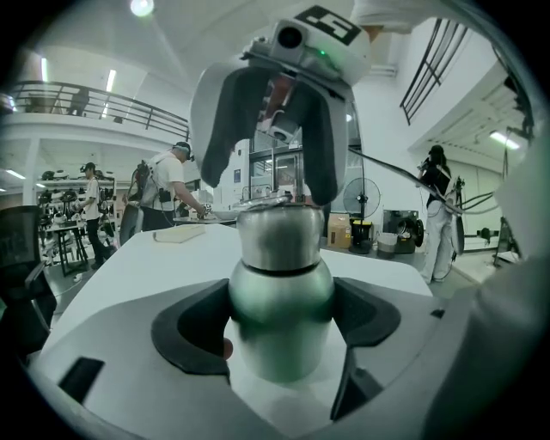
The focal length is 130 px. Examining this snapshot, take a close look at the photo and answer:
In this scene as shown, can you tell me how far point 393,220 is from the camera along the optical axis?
7.538 ft

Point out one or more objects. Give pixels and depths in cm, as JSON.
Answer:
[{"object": "silver lid", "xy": [279, 237], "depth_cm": 6.2}, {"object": "travel cup", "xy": [279, 308], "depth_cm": 6.0}]

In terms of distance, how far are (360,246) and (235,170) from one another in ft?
13.445

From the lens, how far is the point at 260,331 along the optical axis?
0.061 meters

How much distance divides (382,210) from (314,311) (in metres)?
3.354

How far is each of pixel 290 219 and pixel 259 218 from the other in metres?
0.015

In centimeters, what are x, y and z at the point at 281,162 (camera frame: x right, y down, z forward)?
(10.5, -164.8, 367.7)

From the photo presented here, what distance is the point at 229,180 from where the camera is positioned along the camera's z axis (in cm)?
409.3

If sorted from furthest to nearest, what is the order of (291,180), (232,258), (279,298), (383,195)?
(291,180), (383,195), (232,258), (279,298)

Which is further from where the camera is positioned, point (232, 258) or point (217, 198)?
point (217, 198)

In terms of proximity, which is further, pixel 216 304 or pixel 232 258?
pixel 232 258

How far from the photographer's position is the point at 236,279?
0.246 feet

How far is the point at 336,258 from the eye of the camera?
12.24 inches

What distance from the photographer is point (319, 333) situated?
67 millimetres

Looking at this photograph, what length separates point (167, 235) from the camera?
0.467 metres

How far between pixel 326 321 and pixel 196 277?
25.4 centimetres

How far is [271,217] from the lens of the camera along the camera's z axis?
61mm

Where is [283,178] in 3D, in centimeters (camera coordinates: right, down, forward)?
(15.4, -116.9, 369.6)
